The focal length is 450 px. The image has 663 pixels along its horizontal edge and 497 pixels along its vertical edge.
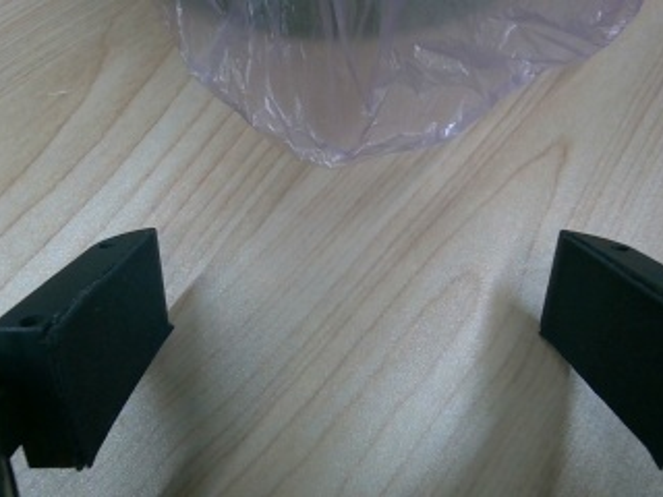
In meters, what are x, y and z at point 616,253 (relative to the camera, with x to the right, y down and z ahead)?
(0.046, 0.001, 0.074)

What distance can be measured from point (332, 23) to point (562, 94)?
2.72 inches

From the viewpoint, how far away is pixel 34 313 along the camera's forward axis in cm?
6.1

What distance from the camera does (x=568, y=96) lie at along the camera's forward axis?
131mm

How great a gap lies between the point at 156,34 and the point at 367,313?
0.109m

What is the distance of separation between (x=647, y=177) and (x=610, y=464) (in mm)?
74

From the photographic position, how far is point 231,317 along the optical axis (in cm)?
10.0

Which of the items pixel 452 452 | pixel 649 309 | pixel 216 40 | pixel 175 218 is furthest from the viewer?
pixel 216 40

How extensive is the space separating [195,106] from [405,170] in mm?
61

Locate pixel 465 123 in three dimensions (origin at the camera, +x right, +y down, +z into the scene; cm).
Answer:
(3.7, -3.5, 12.5)

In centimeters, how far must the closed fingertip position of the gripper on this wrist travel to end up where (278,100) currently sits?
5.4

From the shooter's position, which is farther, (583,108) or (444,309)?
(583,108)

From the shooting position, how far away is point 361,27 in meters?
0.120

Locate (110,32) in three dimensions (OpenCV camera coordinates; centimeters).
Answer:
(-6.9, -6.8, 13.8)

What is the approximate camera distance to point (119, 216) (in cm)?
11.0

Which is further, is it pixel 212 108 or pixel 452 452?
pixel 212 108

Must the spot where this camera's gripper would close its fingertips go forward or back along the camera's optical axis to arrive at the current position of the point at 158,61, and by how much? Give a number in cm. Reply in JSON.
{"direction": "forward", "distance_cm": 1.9}

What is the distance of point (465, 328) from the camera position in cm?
10.0

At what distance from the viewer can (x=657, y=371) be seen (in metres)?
0.064

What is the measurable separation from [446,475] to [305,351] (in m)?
0.037

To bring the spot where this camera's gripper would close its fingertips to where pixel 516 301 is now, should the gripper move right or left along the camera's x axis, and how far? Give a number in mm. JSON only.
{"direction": "right", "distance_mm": 36}

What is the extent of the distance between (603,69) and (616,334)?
0.328 ft

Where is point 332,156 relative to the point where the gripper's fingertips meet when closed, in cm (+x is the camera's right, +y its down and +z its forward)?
(-0.6, -3.2, 0.5)

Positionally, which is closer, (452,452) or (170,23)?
(452,452)

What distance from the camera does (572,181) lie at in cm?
11.8

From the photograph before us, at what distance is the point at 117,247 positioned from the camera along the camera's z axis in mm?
80

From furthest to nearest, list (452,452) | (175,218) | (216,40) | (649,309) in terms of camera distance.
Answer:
(216,40) → (175,218) → (452,452) → (649,309)
